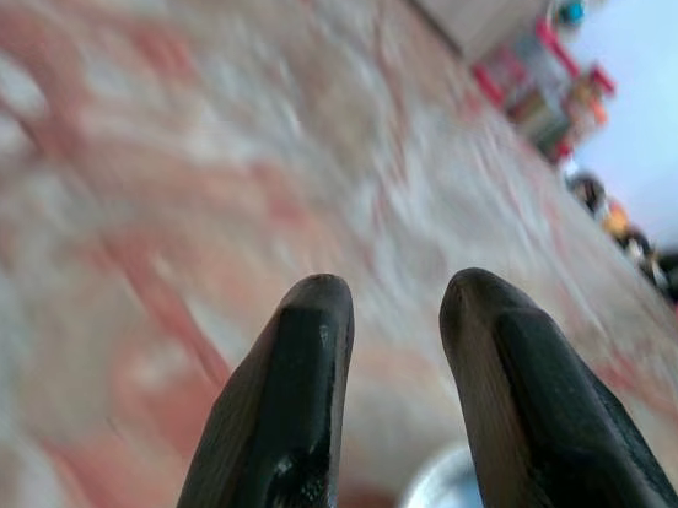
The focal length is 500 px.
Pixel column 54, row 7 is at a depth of 254 mm.
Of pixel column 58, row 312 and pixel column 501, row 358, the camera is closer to pixel column 501, row 358.
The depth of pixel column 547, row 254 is 536 mm.
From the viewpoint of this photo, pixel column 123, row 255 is 199 mm away.
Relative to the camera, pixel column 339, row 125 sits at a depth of 381 mm.
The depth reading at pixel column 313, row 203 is 301 mm.
